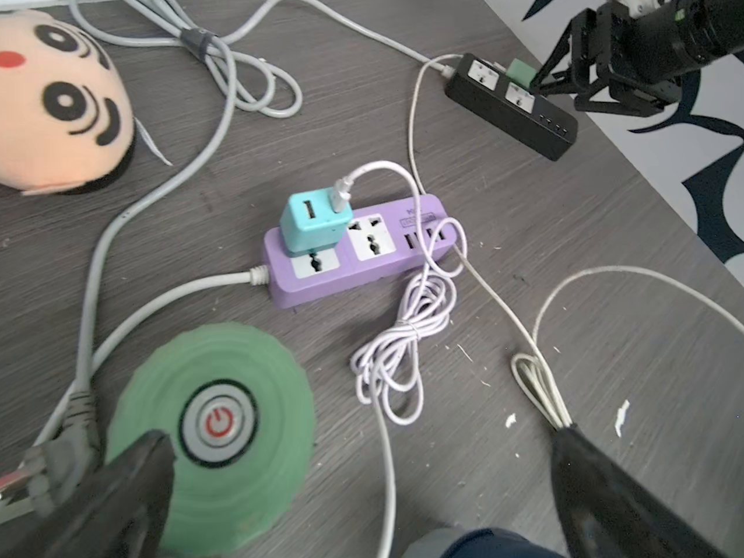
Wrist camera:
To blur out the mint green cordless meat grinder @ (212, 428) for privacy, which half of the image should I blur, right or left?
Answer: left
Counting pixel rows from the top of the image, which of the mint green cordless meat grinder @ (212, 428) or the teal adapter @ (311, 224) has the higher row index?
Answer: the mint green cordless meat grinder
